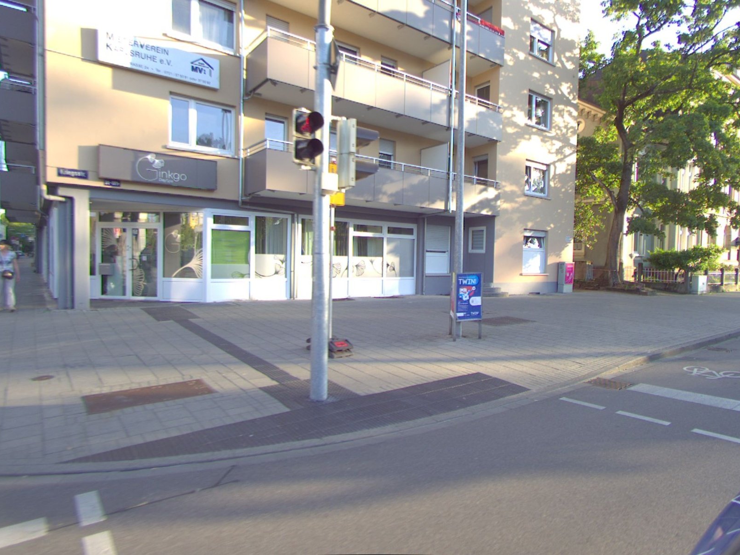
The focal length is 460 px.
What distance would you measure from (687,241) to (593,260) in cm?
1035

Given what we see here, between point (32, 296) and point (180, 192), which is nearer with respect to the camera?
point (180, 192)

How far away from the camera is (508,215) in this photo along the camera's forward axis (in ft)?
58.9

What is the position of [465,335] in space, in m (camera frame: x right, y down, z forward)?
(1.88, 1.09, 9.01)

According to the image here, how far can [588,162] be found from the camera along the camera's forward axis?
22566 mm

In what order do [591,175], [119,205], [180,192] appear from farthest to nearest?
[591,175] > [119,205] > [180,192]

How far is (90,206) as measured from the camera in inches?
524

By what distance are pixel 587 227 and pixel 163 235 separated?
2083cm

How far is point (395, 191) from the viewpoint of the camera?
47.1 feet

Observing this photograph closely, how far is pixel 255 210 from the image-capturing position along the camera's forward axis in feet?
44.7

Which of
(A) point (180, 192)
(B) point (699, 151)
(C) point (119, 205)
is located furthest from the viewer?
(B) point (699, 151)

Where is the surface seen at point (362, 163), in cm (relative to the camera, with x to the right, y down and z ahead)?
(-8, -125, 521)

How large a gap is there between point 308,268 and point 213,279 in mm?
2989

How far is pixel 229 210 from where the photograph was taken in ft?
43.3

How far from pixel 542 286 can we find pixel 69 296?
16.8m

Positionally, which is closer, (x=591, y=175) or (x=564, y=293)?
(x=564, y=293)

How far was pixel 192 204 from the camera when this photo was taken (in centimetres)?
1256

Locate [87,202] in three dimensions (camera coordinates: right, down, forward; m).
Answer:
(-8.11, -2.07, 13.30)

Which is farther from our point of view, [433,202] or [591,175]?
[591,175]

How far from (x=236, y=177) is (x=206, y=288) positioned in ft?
10.2

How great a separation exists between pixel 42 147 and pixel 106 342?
5.83 meters

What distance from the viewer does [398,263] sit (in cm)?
1691

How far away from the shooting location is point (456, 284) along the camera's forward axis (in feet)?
28.2
